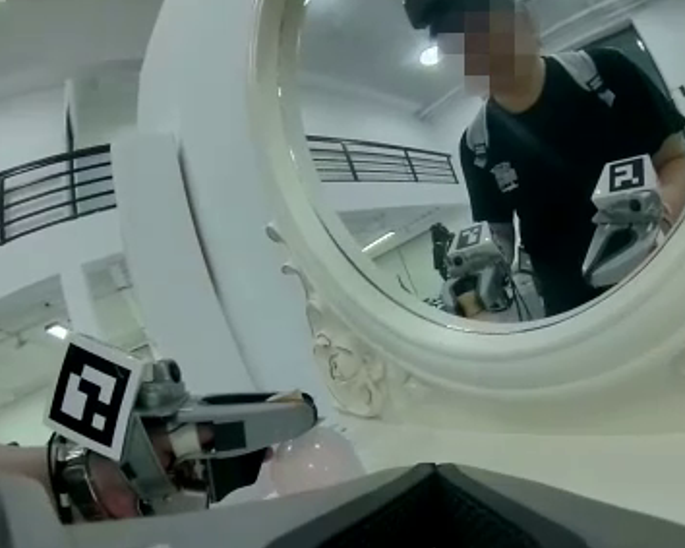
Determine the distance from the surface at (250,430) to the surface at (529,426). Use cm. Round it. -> 22
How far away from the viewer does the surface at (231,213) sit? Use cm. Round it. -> 75
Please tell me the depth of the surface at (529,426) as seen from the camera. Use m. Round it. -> 0.19
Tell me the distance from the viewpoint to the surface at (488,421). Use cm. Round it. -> 22
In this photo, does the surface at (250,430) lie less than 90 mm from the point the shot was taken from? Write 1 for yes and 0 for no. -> 0
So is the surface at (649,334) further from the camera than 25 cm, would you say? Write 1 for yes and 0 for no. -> 0
